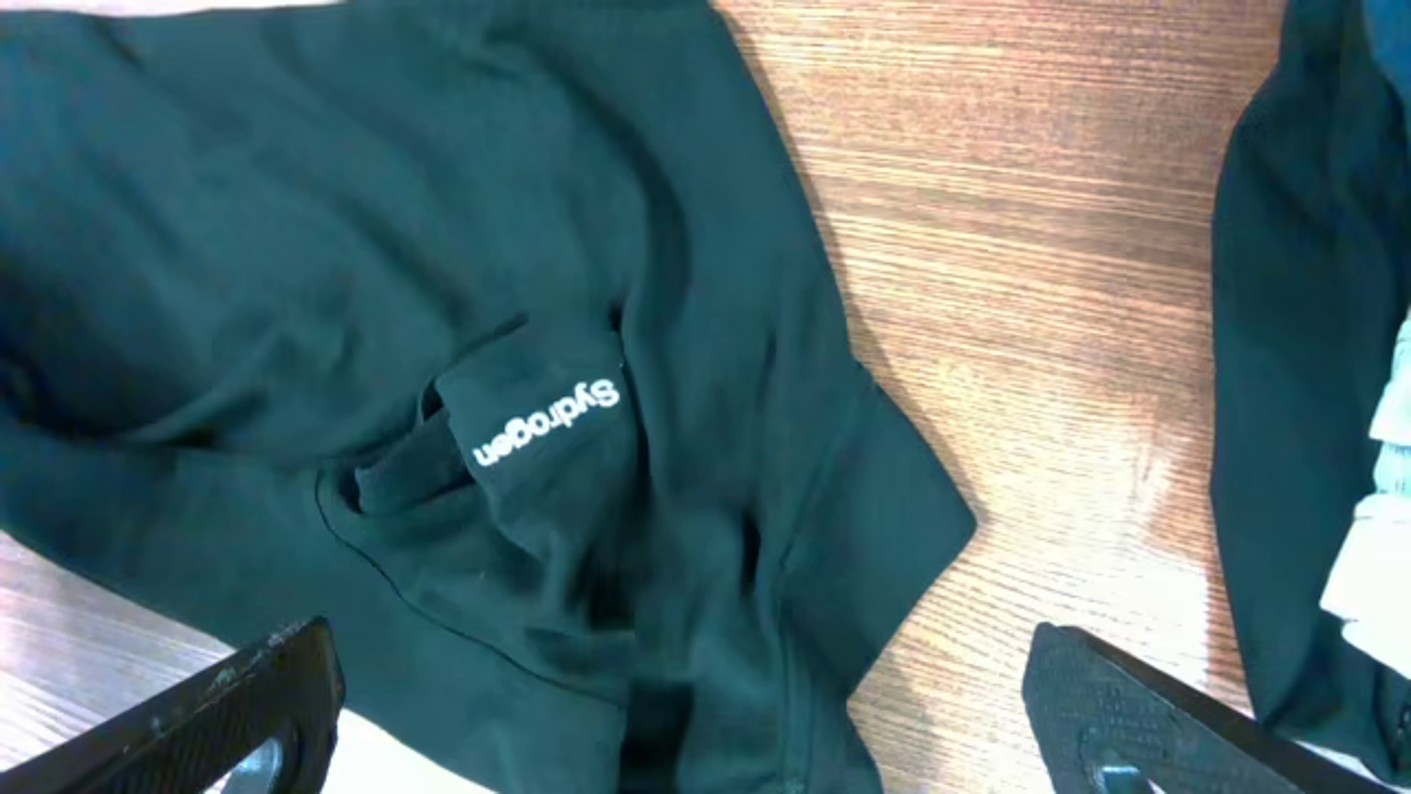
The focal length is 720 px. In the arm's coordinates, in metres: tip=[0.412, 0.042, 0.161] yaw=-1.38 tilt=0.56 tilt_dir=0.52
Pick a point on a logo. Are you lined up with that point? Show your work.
Logo: pixel (525, 428)
Spot straight below the gripper: (792, 538)
Offset right in the image ≈ -0.095 m
Offset up in the image ≈ 0.039 m
Image right, in the arm's axes = (cos(yaw), sin(yaw)) = (cos(-1.38), sin(-1.38)) = (0.190, -0.982)
Image up, in the arm's axes = (-sin(yaw), cos(yaw)) = (0.982, 0.190)
Move = offset right · image right + offset up · image up = -0.095 · (0.190, -0.982) + 0.039 · (0.982, 0.190) = (0.020, 0.101) m
New position = tip + move = (0.412, 0.042) + (0.020, 0.101) = (0.432, 0.143) m
Length of the move = √(0.020² + 0.101²) = 0.103 m
Lined up (within 0.02 m)? 0.103 ≥ 0.02, so no
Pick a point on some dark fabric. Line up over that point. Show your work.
Dark fabric: pixel (400, 223)
Spot straight below the gripper: (792, 538)
Offset right in the image ≈ -0.170 m
Offset up in the image ≈ 0.130 m
Image right, in the arm's axes = (cos(yaw), sin(yaw)) = (cos(-1.38), sin(-1.38)) = (0.190, -0.982)
Image up, in the arm's axes = (-sin(yaw), cos(yaw)) = (0.982, 0.190)
Move = offset right · image right + offset up · image up = -0.170 · (0.190, -0.982) + 0.130 · (0.982, 0.190) = (0.095, 0.192) m
New position = tip + move = (0.412, 0.042) + (0.095, 0.192) = (0.507, 0.234) m
Length of the move = √(0.095² + 0.192²) = 0.214 m
Already lined up (within 0.02 m)? 0.214 ≥ 0.02, so no
